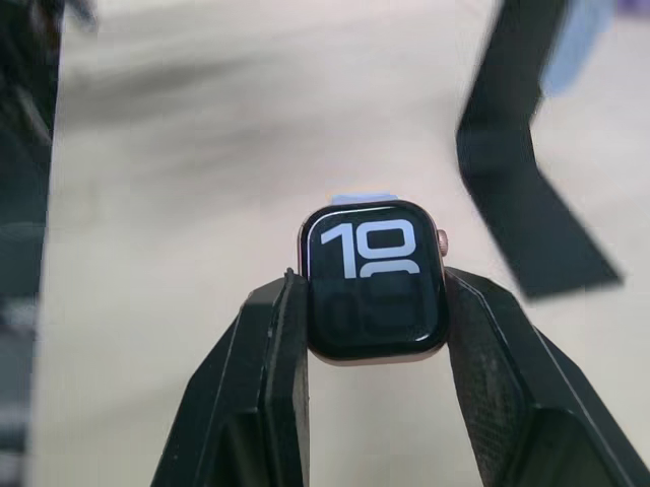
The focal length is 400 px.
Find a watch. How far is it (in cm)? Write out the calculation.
Location: (373, 282)
Edges: (365, 202), (380, 358)
Apparent span = sqrt((380 - 365)^2 + (358 - 202)^2) = 157 px
Physical span ≈ 3.9 cm
Distance = focal length * physical span / apparent span = 400 * 3.9 / 157 = 9.9 cm
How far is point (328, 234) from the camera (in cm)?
9.9
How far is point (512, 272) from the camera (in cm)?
20.4
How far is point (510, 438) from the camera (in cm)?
6.1
